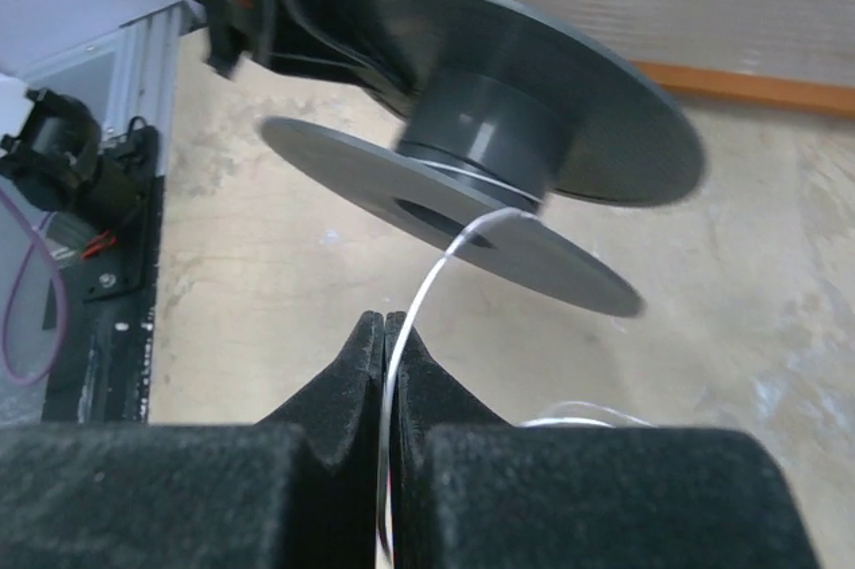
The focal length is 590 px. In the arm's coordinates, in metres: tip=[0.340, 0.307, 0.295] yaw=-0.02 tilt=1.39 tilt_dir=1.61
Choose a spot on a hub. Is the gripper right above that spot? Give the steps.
Hub: at (489, 133)
Where the gripper would land: (524, 473)
Error right in the picture ≈ 0.024 m, after correcting for the viewing angle (in raw pixels, the point is left of the landing spot)
Error up in the picture ≈ 0.108 m
Picture right, in the arm's axes = (cos(yaw), sin(yaw)) = (cos(-0.02), sin(-0.02)) = (1.000, -0.020)
Picture up, in the arm's axes = (-sin(yaw), cos(yaw)) = (0.020, 1.000)
Move = error right × picture right + error up × picture up = 0.024 × (1.000, -0.020) + 0.108 × (0.020, 1.000) = (0.026, 0.108) m
New position = tip + move = (0.340, 0.307) + (0.026, 0.108) = (0.366, 0.415) m
Length of the move = √(0.026² + 0.108²) = 0.111 m
Lined up (within 0.02 m)? 0.111 ≥ 0.02, so no
